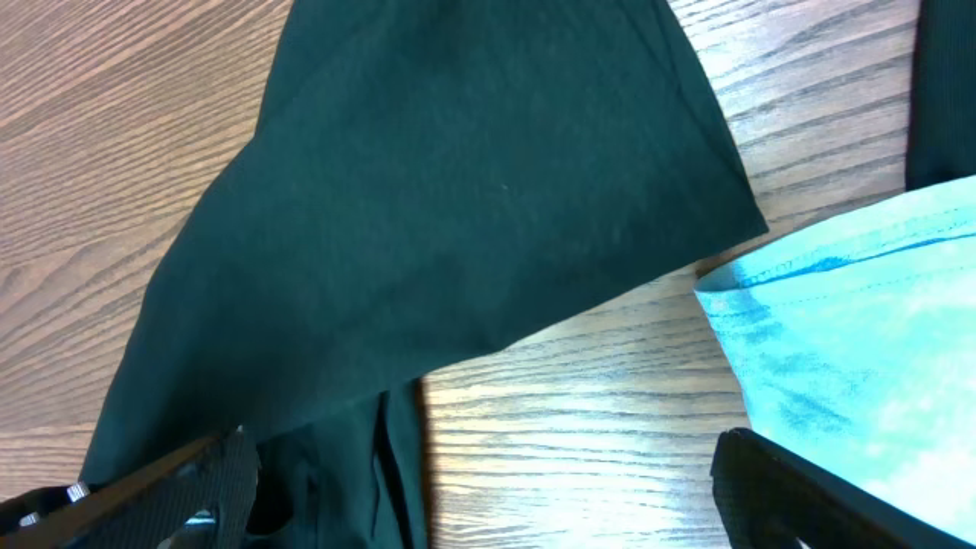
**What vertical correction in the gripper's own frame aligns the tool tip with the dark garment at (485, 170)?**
up: 2.2 cm

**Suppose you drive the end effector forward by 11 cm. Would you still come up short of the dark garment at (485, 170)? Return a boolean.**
true

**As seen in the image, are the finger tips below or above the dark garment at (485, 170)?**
below

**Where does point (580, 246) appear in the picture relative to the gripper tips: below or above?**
above

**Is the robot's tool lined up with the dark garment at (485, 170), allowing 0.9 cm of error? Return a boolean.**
false

